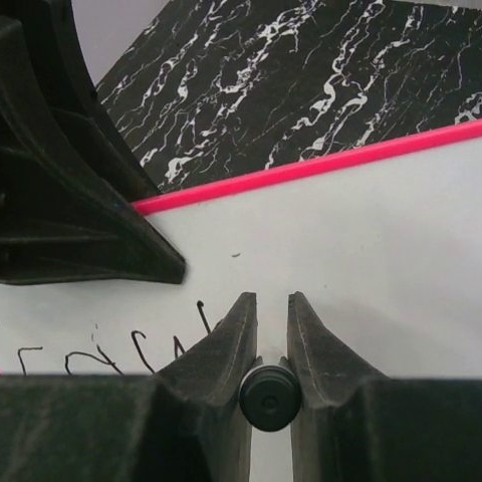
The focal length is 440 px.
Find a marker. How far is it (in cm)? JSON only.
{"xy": [270, 395], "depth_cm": 10.3}
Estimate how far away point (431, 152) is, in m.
0.17
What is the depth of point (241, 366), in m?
0.09
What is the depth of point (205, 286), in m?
0.21
